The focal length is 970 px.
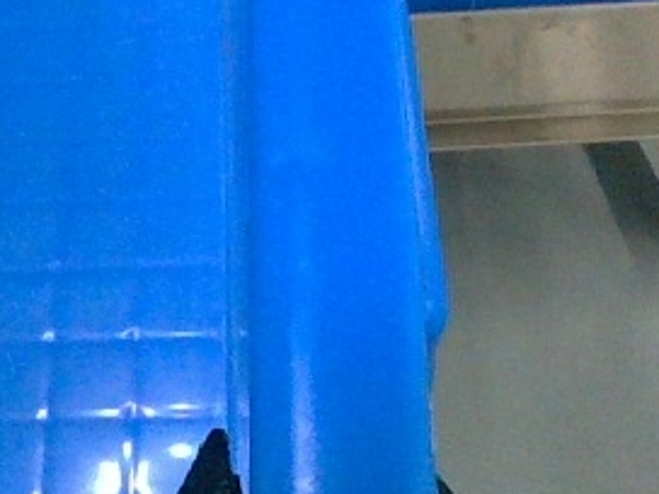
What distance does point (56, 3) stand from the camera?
0.28 meters

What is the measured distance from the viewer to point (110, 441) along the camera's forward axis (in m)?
0.24

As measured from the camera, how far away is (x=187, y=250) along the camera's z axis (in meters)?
0.26

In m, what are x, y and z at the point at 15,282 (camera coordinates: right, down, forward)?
(-0.084, 0.010, 0.252)

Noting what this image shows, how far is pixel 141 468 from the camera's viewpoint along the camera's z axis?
234mm

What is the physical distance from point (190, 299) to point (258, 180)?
0.17 metres

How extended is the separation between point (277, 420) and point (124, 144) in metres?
0.20

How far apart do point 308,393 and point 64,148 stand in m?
0.20

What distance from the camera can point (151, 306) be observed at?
253 millimetres

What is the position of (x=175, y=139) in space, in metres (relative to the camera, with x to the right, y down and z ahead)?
(-0.044, -0.031, 0.276)

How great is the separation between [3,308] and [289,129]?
0.18m

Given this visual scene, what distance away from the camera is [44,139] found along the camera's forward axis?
0.882ft

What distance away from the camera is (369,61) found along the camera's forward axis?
0.10 meters

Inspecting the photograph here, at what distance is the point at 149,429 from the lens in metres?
0.24

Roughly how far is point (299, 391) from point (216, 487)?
0.01m

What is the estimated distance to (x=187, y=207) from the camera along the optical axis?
0.878 ft

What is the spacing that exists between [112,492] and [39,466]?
1.9 cm

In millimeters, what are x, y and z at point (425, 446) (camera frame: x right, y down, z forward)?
(8, 17, 82)
